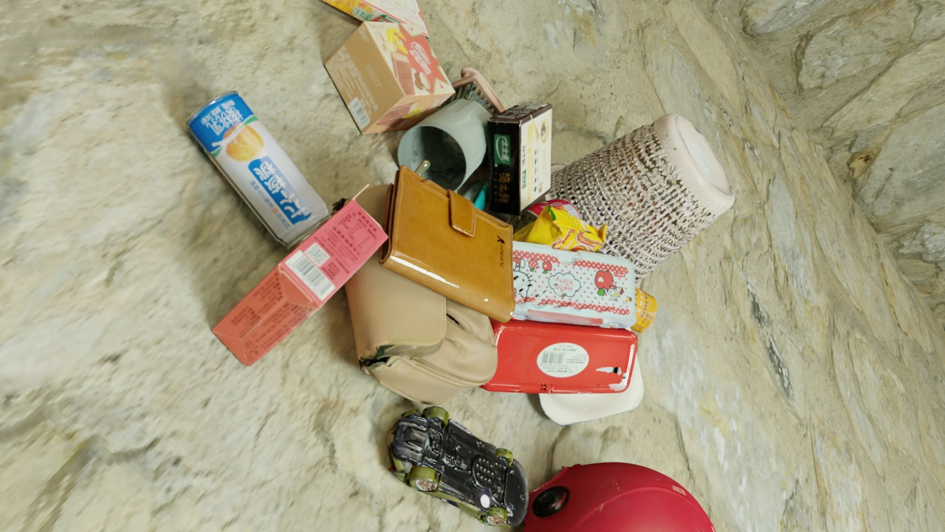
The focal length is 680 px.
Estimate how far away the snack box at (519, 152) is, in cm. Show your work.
Edges: (520, 103), (518, 215)
True span ≈ 13.2 cm
Apparent span = √((520 - 518)² + (215 - 103)²) = 112 px
Depth = focal length · true span / apparent span = 680 · 13.2 / 112 = 80.1 cm
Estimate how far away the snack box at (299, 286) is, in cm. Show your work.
Edges: (368, 185), (217, 337)
True span ≈ 16.9 cm
Apparent span = √((368 - 217)² + (337 - 185)²) = 214 px
Depth = focal length · true span / apparent span = 680 · 16.9 / 214 = 53.7 cm
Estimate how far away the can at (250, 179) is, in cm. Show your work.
Edges: (204, 104), (310, 234)
True span ≈ 14.4 cm
Apparent span = √((310 - 204)² + (234 - 104)²) = 168 px
Depth = focal length · true span / apparent span = 680 · 14.4 / 168 = 58.3 cm
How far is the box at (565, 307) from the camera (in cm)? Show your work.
Edges: (491, 322), (634, 322)
True span ≈ 15.2 cm
Apparent span = 634 - 491 = 143 px
Depth = focal length · true span / apparent span = 680 · 15.2 / 143 = 72.3 cm
